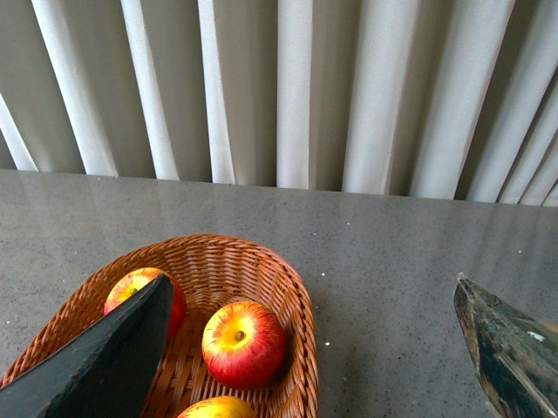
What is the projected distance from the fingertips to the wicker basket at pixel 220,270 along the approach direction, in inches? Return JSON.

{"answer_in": 9.7}

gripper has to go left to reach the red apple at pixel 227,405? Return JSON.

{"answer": true}

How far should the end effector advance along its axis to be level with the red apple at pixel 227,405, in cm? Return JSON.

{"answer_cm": 5.7}

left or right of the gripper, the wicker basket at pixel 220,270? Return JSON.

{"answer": "left"}

